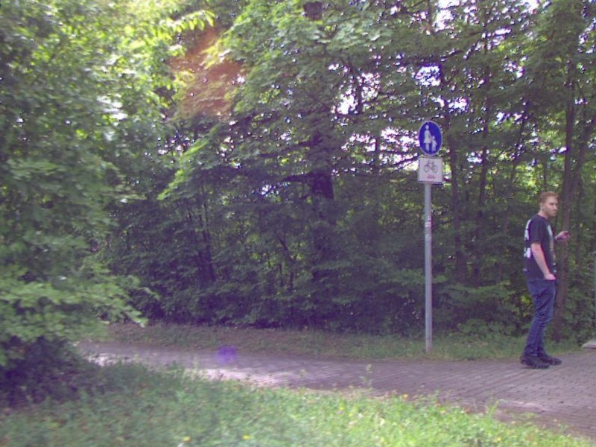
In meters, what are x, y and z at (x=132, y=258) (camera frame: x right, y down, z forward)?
(-3.12, 0.63, 13.53)

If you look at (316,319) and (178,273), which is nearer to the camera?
(316,319)

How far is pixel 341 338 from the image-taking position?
10.4m

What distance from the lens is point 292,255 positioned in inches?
464

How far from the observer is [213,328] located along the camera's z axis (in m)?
11.7

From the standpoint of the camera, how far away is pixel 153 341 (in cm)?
1155

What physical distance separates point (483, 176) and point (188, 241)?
489cm

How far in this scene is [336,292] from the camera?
10894mm

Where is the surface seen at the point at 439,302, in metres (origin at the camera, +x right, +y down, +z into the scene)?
(2.39, 1.34, 13.36)

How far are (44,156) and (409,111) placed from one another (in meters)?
8.99

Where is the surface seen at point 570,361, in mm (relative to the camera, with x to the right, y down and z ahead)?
(2820, 1402, 8285)

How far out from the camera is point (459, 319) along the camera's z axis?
1161 cm

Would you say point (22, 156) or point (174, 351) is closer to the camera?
point (22, 156)

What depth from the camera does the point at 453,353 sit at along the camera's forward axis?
9.08 m

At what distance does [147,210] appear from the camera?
13.0 m

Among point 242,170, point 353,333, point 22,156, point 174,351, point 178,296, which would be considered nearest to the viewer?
point 22,156

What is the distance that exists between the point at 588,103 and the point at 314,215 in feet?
13.6

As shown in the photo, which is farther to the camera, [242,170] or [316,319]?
[242,170]

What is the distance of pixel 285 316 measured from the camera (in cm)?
1224

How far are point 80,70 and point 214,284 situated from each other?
7809 millimetres

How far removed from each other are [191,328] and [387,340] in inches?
135

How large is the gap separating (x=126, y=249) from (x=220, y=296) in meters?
2.06

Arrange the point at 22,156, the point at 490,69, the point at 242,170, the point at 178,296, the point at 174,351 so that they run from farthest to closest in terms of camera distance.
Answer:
1. the point at 242,170
2. the point at 178,296
3. the point at 490,69
4. the point at 174,351
5. the point at 22,156
